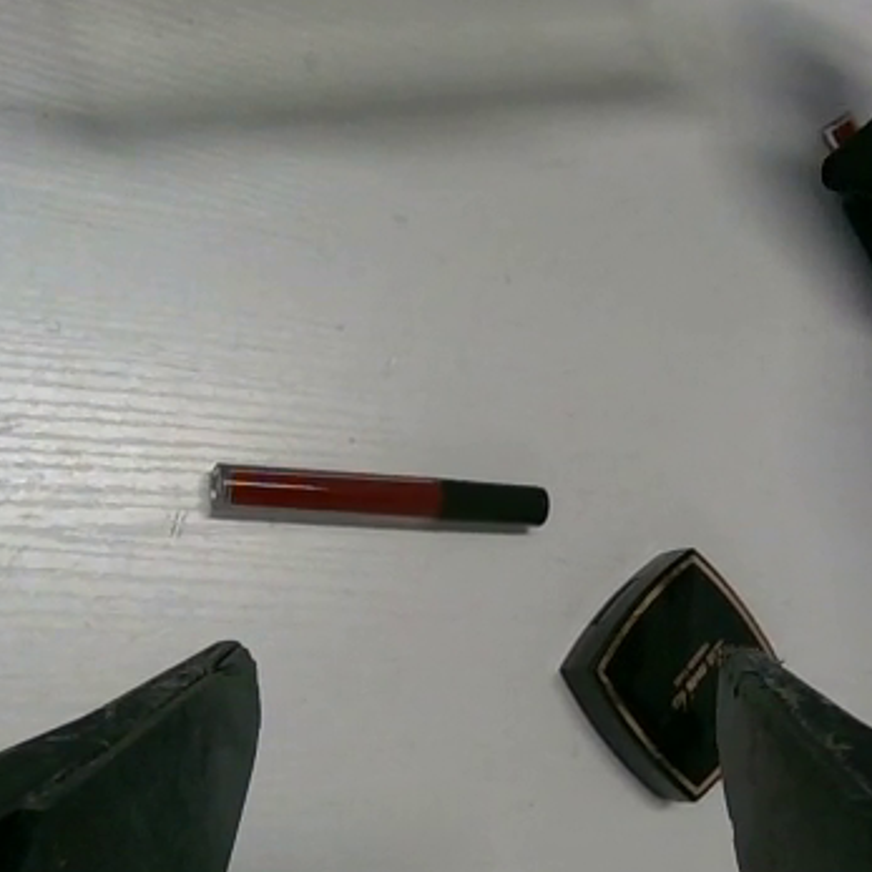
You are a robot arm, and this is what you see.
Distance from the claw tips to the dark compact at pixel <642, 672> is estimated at 17.6 cm.
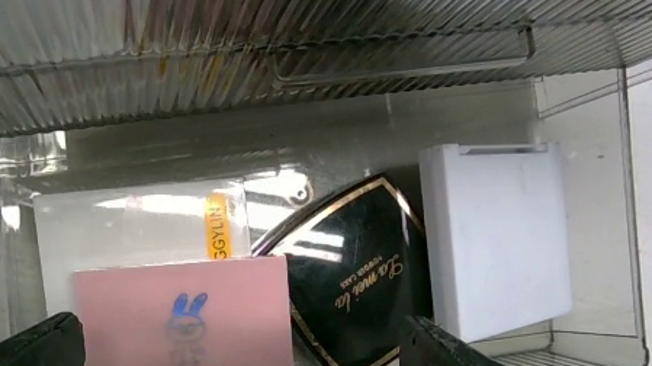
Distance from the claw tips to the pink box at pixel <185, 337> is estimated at 5.0 cm.
